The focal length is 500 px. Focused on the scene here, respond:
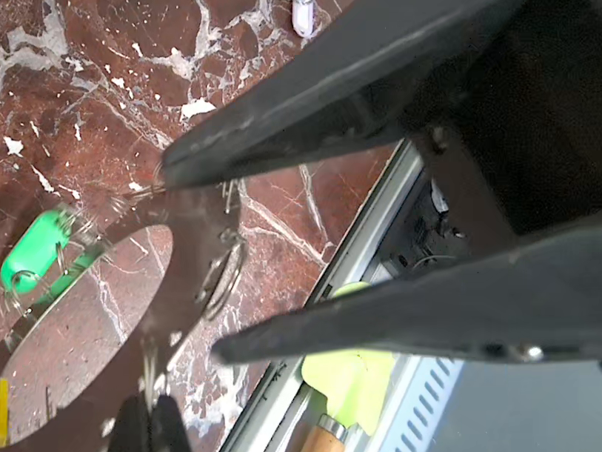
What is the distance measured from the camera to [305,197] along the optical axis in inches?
15.93

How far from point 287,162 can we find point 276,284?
25.6cm

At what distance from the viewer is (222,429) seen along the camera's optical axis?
345 millimetres

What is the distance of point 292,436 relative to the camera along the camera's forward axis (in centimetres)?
37.6

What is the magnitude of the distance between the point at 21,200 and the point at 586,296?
0.876 ft

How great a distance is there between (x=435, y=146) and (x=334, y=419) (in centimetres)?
27.4

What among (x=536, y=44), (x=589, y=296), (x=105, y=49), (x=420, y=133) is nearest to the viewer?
(x=589, y=296)

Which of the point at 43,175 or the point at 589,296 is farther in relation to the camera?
the point at 43,175

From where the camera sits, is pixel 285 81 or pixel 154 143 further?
pixel 154 143

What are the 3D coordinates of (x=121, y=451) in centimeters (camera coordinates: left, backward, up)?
(2.8, -7.9, -3.3)

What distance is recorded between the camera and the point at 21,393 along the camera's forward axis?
0.26 meters

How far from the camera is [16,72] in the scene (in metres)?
0.27

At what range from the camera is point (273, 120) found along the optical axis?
10.1 centimetres

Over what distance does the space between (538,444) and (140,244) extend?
40.1cm

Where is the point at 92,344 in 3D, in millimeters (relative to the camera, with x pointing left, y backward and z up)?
(124, -290, -68)

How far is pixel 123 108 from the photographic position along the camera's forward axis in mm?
311

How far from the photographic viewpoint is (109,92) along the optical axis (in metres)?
0.30
